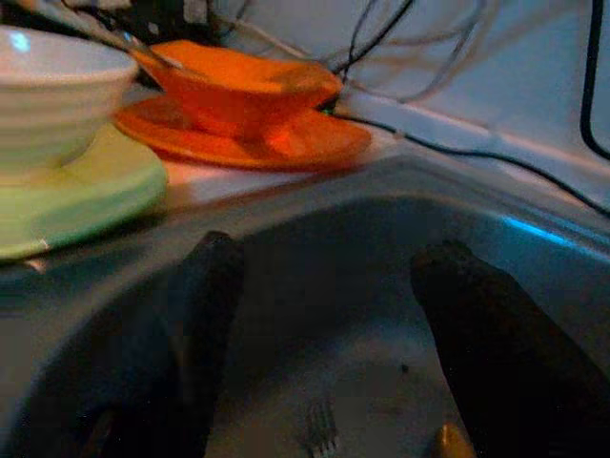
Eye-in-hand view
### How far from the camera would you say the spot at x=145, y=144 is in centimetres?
27.8

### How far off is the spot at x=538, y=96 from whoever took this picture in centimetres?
35.4

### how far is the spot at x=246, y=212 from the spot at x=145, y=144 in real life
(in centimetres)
10.3

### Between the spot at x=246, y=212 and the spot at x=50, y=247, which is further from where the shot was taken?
spot at x=246, y=212

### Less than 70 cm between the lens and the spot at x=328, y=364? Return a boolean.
true

